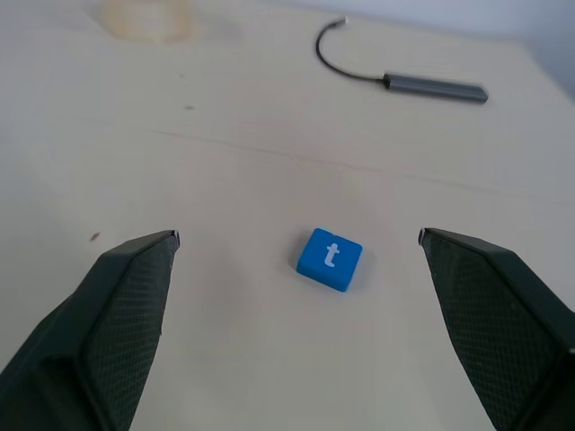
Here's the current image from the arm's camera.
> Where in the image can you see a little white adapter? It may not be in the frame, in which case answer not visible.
not visible
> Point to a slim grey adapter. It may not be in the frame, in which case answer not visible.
(436, 88)
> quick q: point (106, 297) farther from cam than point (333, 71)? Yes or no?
no
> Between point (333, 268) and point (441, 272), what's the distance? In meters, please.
0.121 metres
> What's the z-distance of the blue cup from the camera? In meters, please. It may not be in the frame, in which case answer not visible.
not visible
